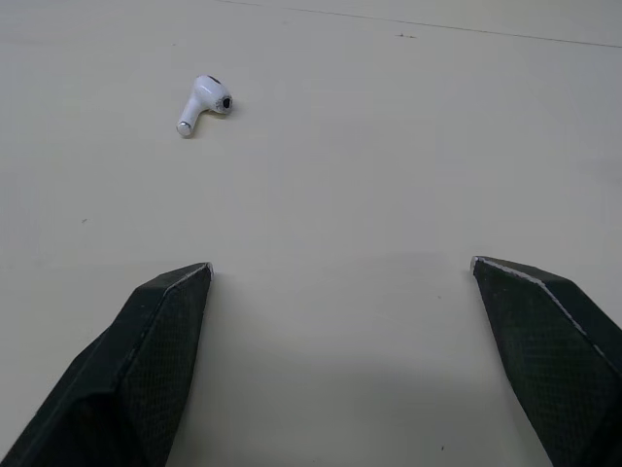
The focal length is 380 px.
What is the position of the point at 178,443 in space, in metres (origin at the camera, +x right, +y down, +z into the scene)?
(-0.031, 0.048, 0.085)

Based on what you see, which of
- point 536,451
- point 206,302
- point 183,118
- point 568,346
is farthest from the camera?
point 183,118

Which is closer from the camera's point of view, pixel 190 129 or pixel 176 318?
pixel 176 318

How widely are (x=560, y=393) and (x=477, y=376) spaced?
0.098ft

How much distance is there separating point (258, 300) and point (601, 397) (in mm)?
78

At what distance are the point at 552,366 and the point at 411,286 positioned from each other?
1.81 inches

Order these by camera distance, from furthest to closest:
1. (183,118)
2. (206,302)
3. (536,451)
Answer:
(183,118) > (206,302) > (536,451)

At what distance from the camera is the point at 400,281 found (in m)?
0.112

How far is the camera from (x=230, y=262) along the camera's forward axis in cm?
11.4

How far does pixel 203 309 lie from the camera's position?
102mm

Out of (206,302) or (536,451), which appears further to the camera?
(206,302)

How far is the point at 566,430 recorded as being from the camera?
65mm

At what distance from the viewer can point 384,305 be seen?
107 millimetres

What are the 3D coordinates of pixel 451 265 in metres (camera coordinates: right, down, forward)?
(0.042, 0.010, 0.115)

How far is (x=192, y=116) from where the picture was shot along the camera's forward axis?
159 mm

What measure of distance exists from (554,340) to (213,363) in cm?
7.6

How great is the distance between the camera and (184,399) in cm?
7.9

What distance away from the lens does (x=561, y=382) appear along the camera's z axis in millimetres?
66

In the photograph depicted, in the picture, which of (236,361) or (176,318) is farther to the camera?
(236,361)

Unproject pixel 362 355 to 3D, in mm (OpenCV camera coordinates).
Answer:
(13, 32, 99)

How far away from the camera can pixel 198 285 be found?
0.303 feet

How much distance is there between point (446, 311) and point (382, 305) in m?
0.018
